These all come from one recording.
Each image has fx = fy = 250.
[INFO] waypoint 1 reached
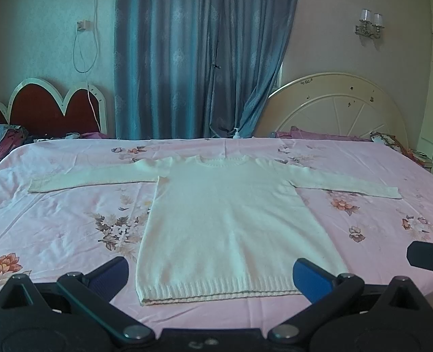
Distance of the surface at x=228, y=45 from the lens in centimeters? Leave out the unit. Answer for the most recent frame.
179
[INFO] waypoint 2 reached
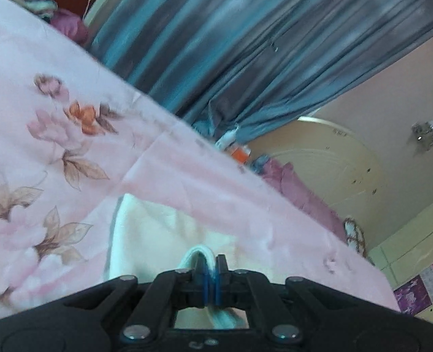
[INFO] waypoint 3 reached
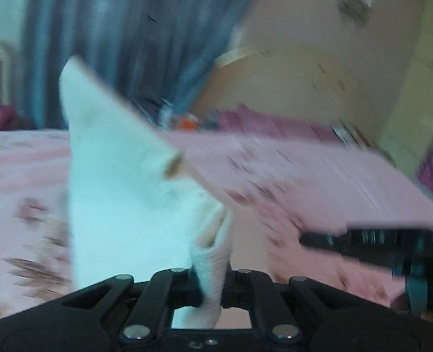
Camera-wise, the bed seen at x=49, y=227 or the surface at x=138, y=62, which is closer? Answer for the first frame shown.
bed seen at x=49, y=227
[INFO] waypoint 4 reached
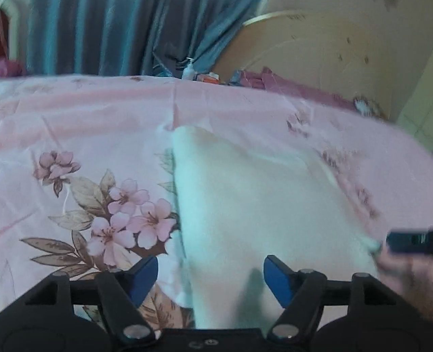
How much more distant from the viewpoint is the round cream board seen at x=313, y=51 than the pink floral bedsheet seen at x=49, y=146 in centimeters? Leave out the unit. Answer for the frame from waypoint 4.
128
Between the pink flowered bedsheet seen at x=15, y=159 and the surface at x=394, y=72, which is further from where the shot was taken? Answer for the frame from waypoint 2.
surface at x=394, y=72
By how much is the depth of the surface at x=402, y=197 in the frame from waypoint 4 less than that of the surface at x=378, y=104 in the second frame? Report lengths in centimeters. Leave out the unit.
112
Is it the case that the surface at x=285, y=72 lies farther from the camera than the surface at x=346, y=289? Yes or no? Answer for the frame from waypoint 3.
Yes
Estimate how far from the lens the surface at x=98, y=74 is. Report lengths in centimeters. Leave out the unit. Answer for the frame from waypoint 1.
179
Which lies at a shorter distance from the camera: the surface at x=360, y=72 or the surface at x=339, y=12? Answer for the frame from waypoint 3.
surface at x=339, y=12
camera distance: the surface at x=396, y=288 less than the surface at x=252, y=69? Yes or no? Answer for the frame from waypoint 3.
Yes
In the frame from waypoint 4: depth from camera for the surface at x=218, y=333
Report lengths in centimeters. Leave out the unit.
6
